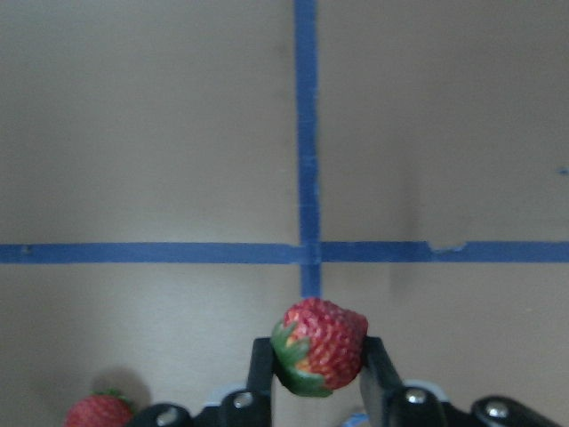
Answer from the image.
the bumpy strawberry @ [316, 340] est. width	3.0 cm
